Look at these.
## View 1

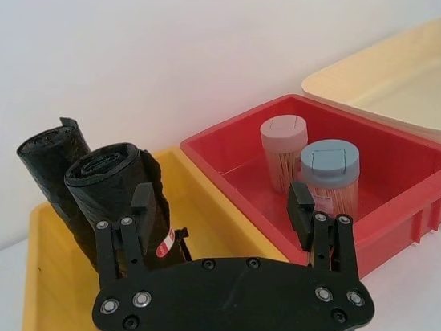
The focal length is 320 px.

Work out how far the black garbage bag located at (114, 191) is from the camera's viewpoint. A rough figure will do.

Roughly 179 mm from the viewpoint.

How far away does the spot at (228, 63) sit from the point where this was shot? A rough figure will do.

That's 446 mm.

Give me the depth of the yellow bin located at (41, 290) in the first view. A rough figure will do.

It's 246 mm away.

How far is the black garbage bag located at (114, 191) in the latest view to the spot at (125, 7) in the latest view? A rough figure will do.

Approximately 268 mm.

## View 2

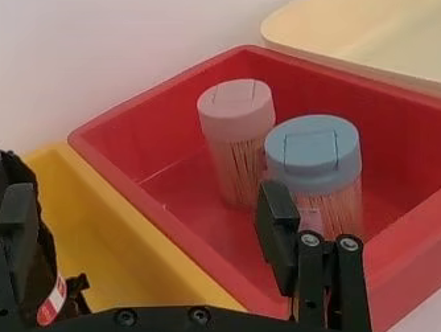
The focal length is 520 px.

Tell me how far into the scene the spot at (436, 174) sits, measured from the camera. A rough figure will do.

Somewhere near 324 mm.

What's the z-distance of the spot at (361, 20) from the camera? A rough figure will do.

533 mm, roughly.

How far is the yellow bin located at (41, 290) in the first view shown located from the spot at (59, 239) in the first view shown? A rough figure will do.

About 106 mm, straight-line.

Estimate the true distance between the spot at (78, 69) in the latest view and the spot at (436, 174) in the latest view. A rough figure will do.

Close to 278 mm.

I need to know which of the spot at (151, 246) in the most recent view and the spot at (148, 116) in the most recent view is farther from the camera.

The spot at (148, 116) in the most recent view, it's more distant.

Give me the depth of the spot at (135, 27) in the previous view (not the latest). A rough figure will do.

Maybe 369 mm.

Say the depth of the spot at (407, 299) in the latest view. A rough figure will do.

It's about 284 mm away.

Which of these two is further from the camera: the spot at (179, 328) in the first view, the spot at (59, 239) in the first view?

The spot at (59, 239) in the first view, by depth.

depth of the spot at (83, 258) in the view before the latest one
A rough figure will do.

It's about 349 mm away.

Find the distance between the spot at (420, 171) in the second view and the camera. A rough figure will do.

332 mm or so.

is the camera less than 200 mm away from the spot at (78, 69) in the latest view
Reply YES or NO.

NO

